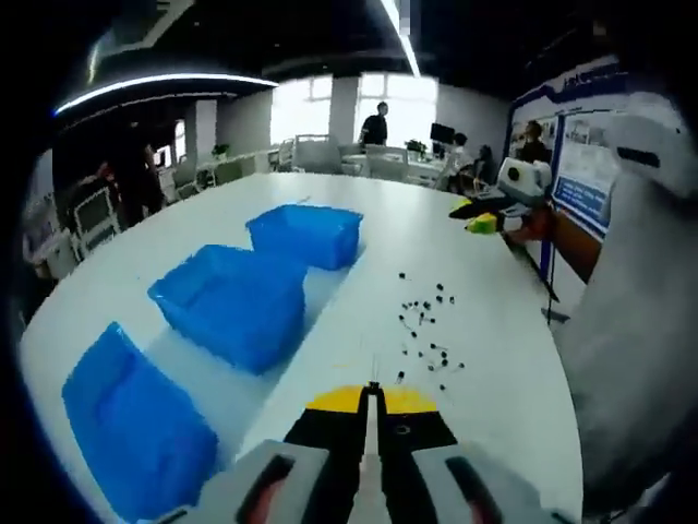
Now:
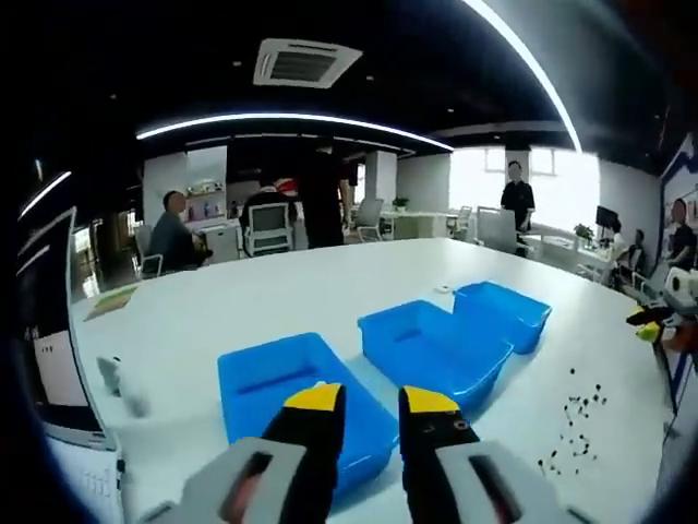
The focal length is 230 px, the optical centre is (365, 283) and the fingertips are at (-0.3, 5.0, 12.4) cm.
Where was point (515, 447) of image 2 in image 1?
[337, 379]
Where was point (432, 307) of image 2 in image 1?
[224, 249]
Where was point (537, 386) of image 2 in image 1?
[357, 301]
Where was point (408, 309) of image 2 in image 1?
[198, 259]
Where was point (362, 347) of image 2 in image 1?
[166, 319]
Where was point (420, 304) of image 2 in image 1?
[209, 249]
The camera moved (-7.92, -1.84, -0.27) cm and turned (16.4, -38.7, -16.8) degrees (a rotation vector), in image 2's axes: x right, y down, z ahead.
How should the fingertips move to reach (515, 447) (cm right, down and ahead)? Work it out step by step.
In image 1: (337, 379)
Lens distortion: too large to triangulate
Depth ~ 14.5 cm
Right of the camera ~ 14.8 cm
Down from the camera ~ 16.1 cm
From the fingertips = (right, down, depth) - fingertips = (14.8, 16.1, 14.5) - (-0.3, 5.0, 12.4) = (15.1, 11.1, 2.1) cm
Between the fingers? no
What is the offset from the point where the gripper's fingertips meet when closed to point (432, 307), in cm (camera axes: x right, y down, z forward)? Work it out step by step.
In image 1: (224, 249)
Lens distortion: too large to triangulate
Depth ~ 33.5 cm
Right of the camera ~ 10.1 cm
Down from the camera ~ 3.6 cm
From the fingertips = (right, down, depth) - fingertips = (10.1, 3.6, 33.5) - (-0.3, 5.0, 12.4) = (10.4, -1.4, 21.1) cm
Between the fingers? no
